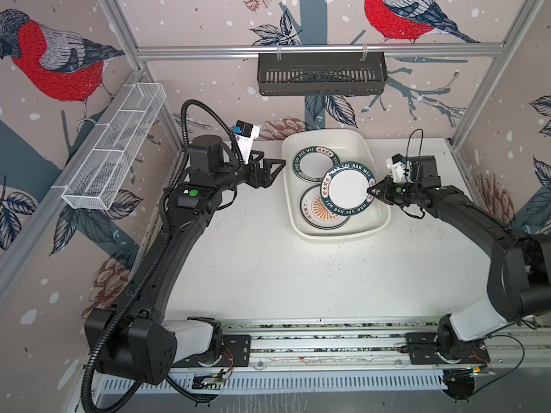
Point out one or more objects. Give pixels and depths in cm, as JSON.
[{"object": "orange sunburst plate", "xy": [315, 212], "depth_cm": 99.7}, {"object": "green rim hao wei plate", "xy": [310, 163], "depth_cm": 115.9}, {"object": "white plastic bin", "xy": [329, 174], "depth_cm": 95.9}]
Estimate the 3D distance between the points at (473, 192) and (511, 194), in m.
0.187
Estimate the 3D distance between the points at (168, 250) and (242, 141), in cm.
27.7
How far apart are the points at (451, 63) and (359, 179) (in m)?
0.526
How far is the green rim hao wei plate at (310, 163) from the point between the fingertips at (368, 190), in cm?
32.3
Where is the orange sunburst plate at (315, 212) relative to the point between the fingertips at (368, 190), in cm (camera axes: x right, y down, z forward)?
-16.1, 8.2, 9.6
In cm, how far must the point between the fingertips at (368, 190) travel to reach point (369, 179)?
3.9
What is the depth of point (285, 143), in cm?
112.1
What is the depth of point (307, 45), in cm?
96.9
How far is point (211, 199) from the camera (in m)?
0.543
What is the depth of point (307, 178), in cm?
108.2
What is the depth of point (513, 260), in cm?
45.5
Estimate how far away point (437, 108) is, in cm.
115.3
